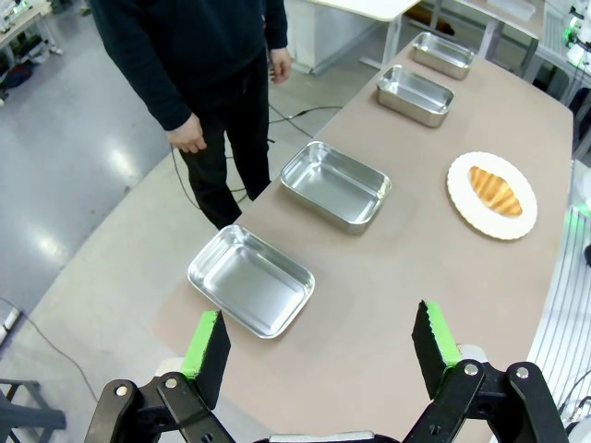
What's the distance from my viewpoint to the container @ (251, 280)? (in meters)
The container @ (251, 280) sits about 0.563 meters away.
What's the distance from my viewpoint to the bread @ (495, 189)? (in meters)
The bread @ (495, 189) sits about 0.601 meters away.
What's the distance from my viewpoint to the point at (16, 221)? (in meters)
The point at (16, 221) sits about 1.729 meters away.
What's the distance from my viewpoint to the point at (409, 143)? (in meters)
The point at (409, 143) sits about 0.711 meters away.
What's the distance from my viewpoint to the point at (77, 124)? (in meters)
The point at (77, 124) sits about 2.122 meters away.
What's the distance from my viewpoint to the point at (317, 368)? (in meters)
The point at (317, 368) sits about 0.489 meters away.
